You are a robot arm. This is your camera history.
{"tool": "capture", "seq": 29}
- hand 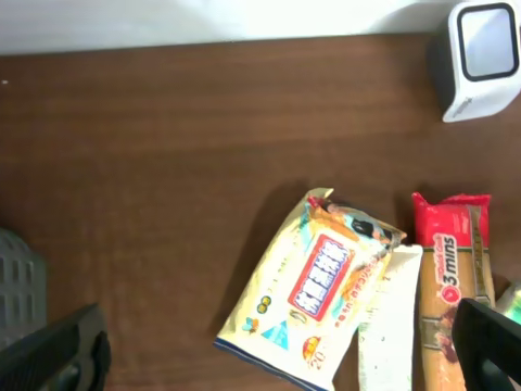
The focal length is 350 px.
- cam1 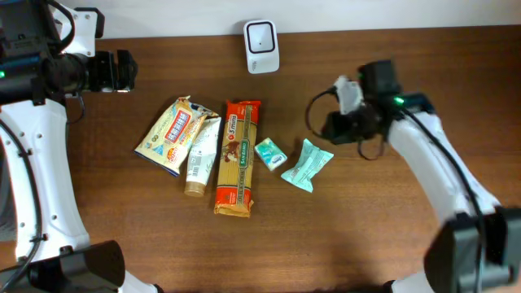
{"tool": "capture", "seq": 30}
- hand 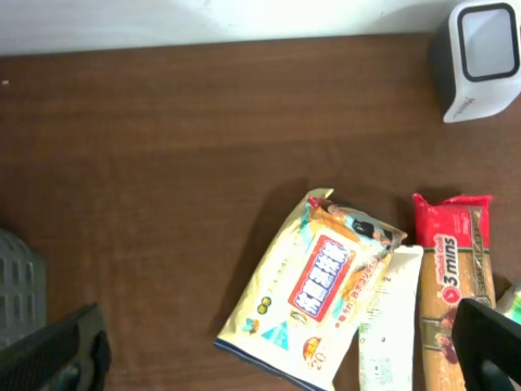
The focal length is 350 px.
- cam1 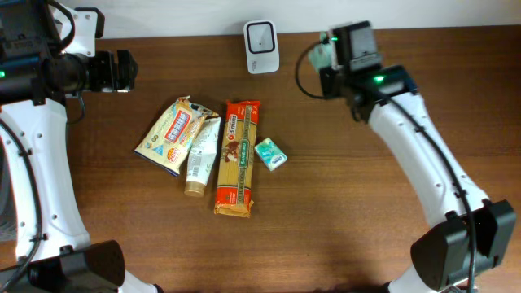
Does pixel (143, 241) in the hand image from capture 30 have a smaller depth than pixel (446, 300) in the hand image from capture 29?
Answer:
No.
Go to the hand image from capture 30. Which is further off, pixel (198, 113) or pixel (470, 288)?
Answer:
Pixel (198, 113).
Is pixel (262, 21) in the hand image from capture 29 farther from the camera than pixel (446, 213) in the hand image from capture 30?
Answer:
Yes.
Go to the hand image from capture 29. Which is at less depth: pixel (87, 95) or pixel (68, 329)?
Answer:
Pixel (68, 329).
